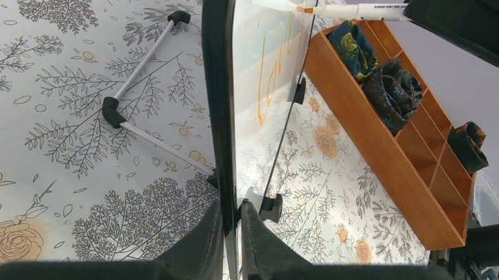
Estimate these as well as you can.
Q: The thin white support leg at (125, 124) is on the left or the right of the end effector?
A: Left.
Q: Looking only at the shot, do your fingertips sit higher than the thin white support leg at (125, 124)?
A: No.
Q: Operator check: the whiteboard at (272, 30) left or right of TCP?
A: Right.
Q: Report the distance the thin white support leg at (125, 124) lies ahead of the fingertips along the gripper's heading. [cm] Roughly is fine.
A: 9 cm.
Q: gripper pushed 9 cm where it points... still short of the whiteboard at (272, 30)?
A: No.
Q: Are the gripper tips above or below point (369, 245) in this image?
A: Above.
